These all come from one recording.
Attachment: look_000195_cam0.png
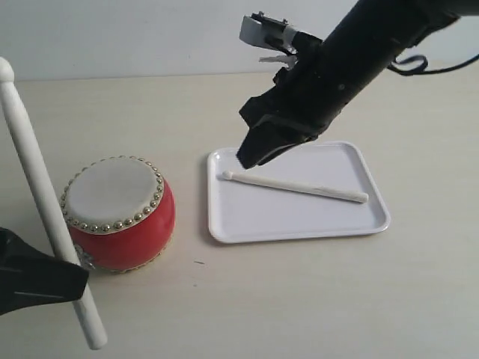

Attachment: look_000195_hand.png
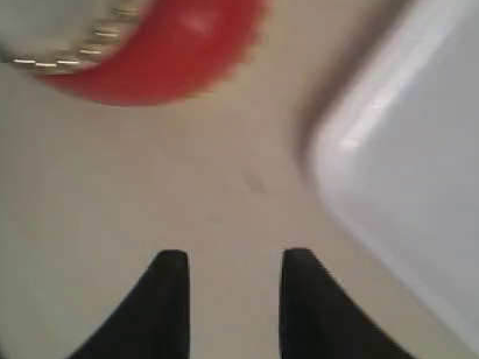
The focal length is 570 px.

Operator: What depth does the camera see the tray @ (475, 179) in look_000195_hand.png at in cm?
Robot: 24.6 centimetres
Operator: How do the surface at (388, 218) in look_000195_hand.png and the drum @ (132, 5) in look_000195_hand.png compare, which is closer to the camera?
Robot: The drum @ (132, 5) in look_000195_hand.png
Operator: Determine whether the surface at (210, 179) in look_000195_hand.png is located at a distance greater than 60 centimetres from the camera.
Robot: No
